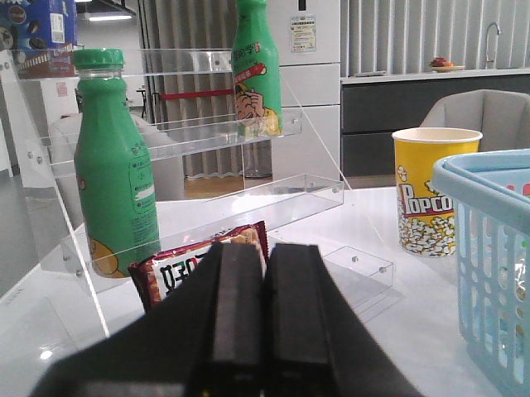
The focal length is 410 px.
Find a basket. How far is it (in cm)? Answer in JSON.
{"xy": [488, 248], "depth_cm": 34.0}
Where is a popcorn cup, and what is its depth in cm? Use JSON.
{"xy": [431, 203], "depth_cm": 57.6}
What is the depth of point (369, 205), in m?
0.847
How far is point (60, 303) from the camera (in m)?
0.539
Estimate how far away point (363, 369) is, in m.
0.067
